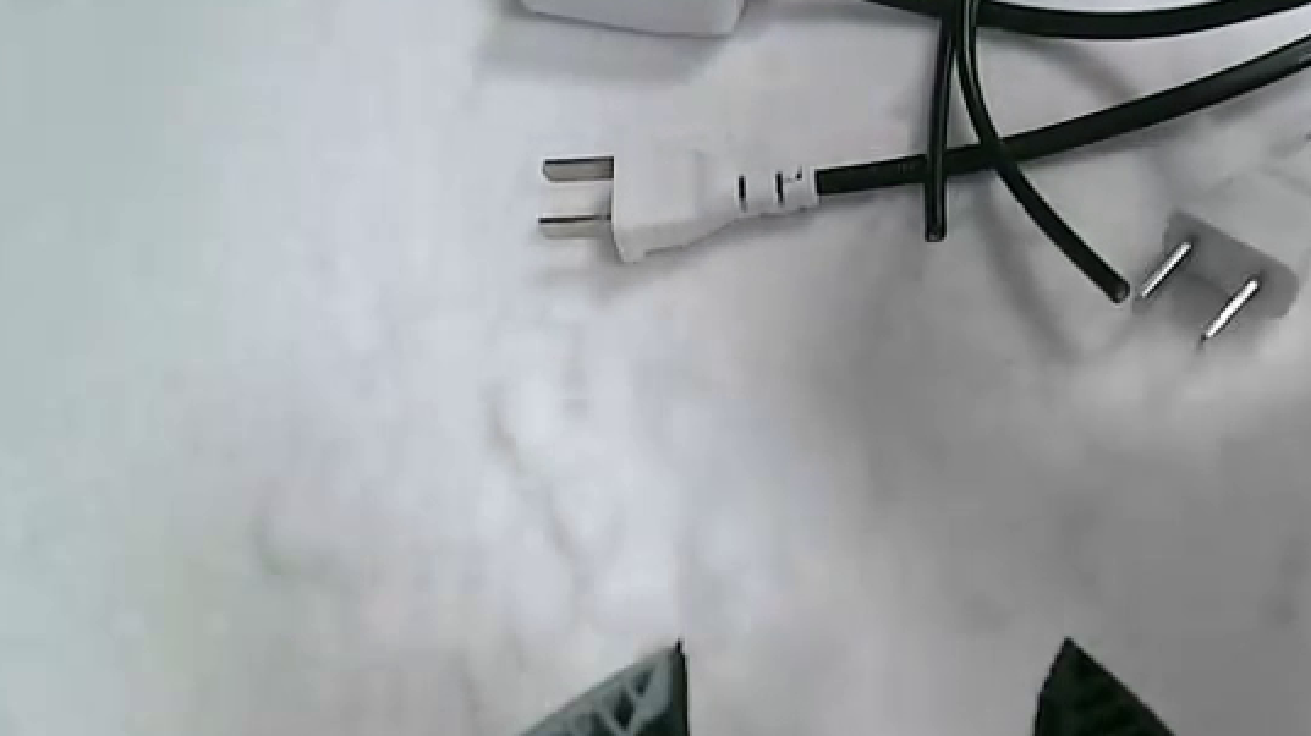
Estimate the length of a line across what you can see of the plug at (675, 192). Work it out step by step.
Real span ≈ 1.8 cm
Opposite edges: (671, 150), (682, 245)
Span in the image = √((682 − 671)² + (245 − 150)²) = 96 px
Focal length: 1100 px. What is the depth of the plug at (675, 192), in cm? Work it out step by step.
Depth = focal length × real span ÷ span in the image = 1100 × 1.8 ÷ 96 = 20.6 cm
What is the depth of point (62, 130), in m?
0.260
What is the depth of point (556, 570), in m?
0.198
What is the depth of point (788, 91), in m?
0.219
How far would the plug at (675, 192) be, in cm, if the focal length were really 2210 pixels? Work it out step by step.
Depth = focal length × real span ÷ span in the image = 2210 × 1.8 ÷ 96 = 41.4 cm
